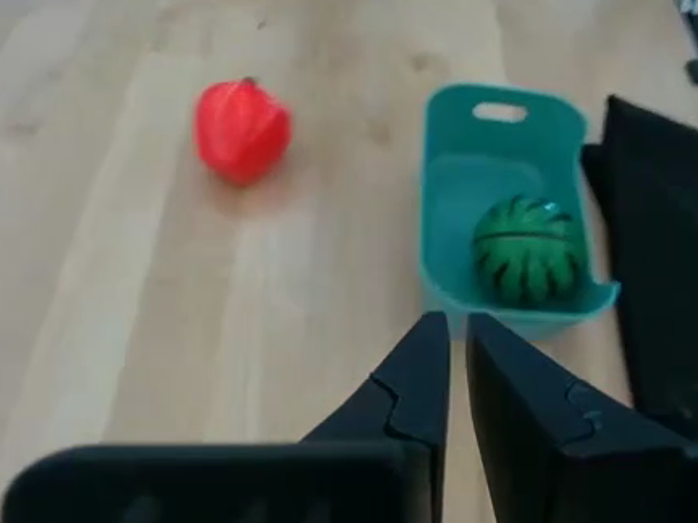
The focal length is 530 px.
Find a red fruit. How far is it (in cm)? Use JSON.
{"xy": [241, 121], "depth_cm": 31.0}
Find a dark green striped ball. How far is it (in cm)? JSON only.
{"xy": [529, 236], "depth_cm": 27.6}
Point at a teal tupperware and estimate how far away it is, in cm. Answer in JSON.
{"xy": [493, 157], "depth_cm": 37.1}
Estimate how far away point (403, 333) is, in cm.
30.3
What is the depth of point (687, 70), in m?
0.462
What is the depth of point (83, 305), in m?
0.289
